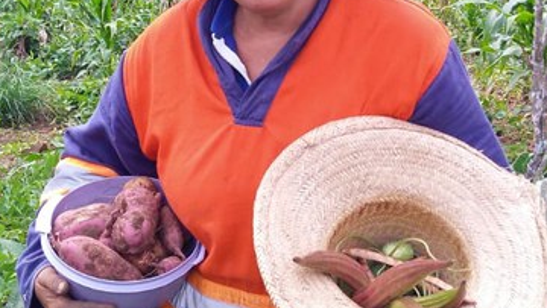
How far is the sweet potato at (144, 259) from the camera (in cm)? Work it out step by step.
Endpoints: (122, 255), (172, 255)
True span ≈ 8.1 cm
Apparent span = 172 − 122 = 50 px
Focal length ≈ 880 px
Depth = focal length × true span ÷ apparent span = 880 × 8.1 ÷ 50 = 142.6 cm
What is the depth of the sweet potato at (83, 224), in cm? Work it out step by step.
Endpoints: (53, 222), (112, 218)
True span ≈ 10.0 cm
Apparent span = √((112 − 53)² + (222 − 218)²) = 59 px
Depth = focal length × true span ÷ apparent span = 880 × 10.0 ÷ 59 = 149.2 cm
